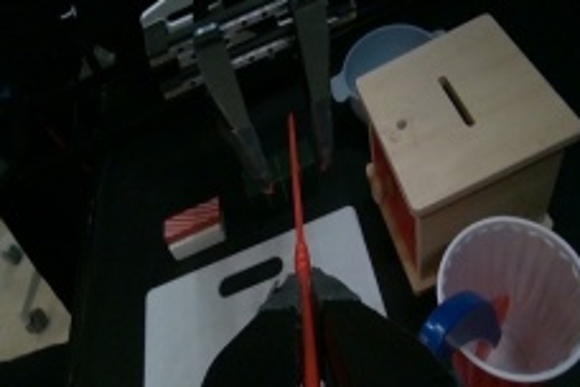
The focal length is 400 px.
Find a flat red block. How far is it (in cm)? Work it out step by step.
Position in the image: (194, 227)
Opposite edges: (165, 242), (219, 219)
Span in the image = sqrt((219 - 165)**2 + (242 - 219)**2) = 59 px
True span ~ 7.4 cm
Depth = focal length * true span / span in the image = 400 * 7.4 / 59 = 50.2 cm
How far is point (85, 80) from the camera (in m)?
0.813
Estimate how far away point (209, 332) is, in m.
0.465
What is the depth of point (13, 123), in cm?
74.7
